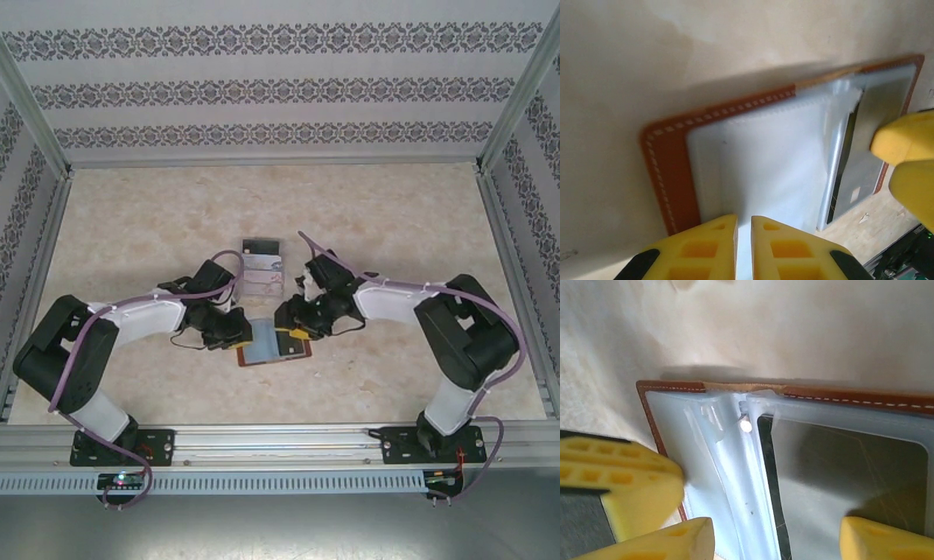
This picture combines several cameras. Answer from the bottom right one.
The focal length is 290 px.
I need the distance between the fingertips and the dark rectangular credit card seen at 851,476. I'd put it at 2.9 cm.
